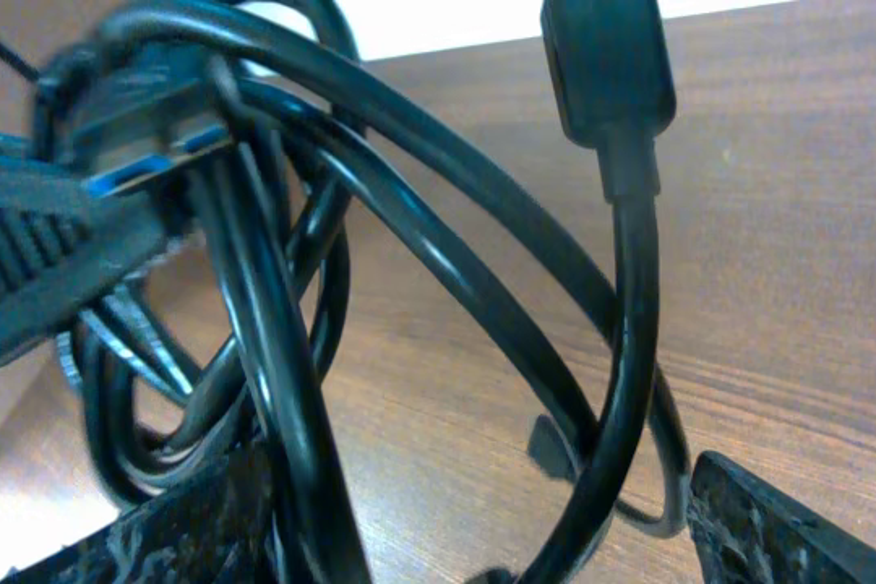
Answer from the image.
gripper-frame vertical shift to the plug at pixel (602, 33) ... up: 0.074 meters
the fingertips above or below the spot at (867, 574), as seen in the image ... above
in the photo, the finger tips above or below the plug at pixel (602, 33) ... below
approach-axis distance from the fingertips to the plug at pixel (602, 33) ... 0.031 meters
